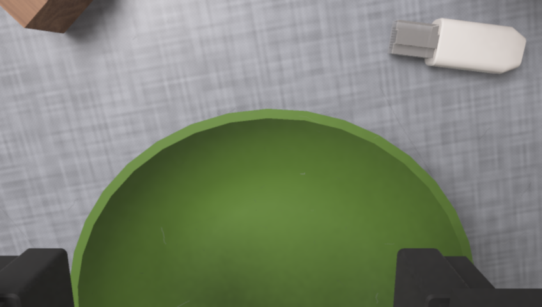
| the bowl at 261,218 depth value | 16.8 centimetres |
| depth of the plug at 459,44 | 14.7 centimetres |
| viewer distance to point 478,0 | 15.5 centimetres |
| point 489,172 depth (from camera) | 16.9 centimetres |
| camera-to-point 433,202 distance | 14.0 centimetres |
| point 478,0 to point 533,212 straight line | 8.8 centimetres |
